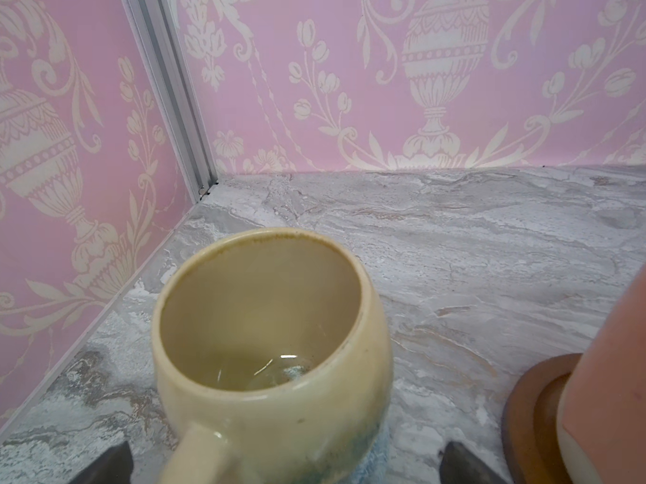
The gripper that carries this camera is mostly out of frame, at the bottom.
Q1. In the image from the wrist camera, what shift lines the gripper up on the brown disc at (539, 473), in cm?
A1. right: 11.4 cm, down: 4.8 cm

Q2. Please estimate how far the brown disc at (539, 473) lies ahead of the gripper tips along its pointing axis. Measure in cm.
A2. 2.7 cm

